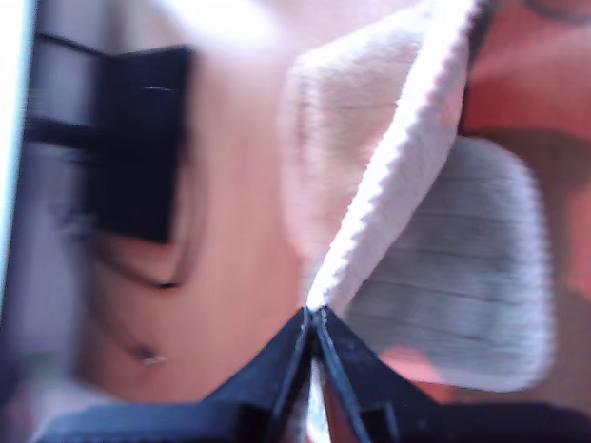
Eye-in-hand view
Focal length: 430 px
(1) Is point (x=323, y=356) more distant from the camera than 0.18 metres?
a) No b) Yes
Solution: a)
